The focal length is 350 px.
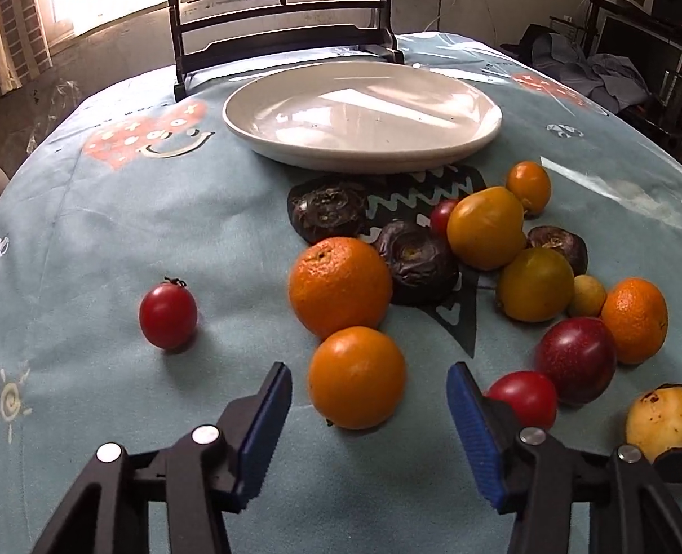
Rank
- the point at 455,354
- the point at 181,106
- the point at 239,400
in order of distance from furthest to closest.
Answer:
the point at 181,106 → the point at 455,354 → the point at 239,400

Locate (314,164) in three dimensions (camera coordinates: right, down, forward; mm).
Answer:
(-19, -75, 223)

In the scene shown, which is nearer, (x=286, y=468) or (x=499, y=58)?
(x=286, y=468)

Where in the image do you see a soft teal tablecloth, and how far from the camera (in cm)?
[103,238], 20.8 cm

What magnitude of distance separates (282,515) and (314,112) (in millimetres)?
330

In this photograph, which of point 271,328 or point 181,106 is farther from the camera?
point 181,106

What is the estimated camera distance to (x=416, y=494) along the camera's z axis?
4.37 inches

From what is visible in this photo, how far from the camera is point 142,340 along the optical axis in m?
0.159

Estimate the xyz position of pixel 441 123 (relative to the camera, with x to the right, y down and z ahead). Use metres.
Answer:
(0.095, -0.150, 0.303)

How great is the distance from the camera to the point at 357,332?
0.125m

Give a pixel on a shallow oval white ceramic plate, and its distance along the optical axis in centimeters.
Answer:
(363, 117), 31.0 centimeters

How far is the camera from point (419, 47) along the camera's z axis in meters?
0.556

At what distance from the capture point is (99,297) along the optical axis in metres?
0.176

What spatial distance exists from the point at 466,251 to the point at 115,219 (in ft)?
0.799

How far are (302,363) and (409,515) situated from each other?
0.080 meters

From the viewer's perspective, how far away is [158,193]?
0.794 ft

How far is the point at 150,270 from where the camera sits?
0.621 ft

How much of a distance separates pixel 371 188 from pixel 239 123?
0.139 meters

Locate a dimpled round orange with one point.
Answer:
(357, 376)

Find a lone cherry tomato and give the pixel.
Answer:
[168,315]

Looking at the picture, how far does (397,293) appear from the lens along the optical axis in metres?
0.166
